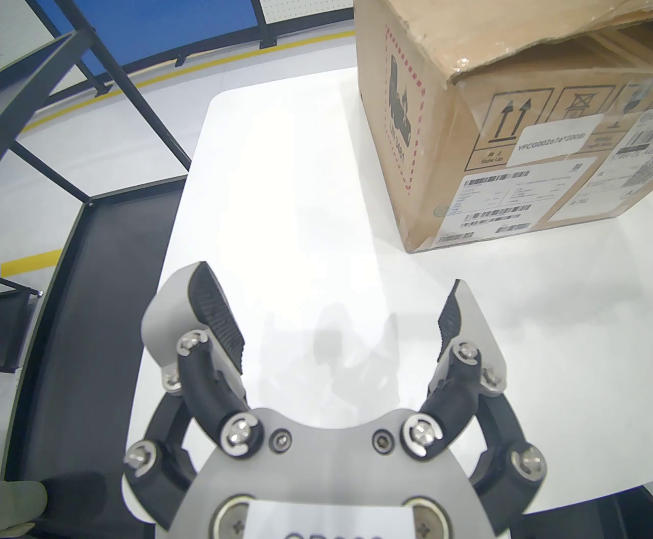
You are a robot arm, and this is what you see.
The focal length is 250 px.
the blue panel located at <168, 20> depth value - 1590mm
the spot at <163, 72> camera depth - 1853mm
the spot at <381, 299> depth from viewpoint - 237mm
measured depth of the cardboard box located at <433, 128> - 136mm
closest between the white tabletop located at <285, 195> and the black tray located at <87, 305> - the white tabletop
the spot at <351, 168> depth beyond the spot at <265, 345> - 85mm
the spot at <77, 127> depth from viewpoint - 1655mm
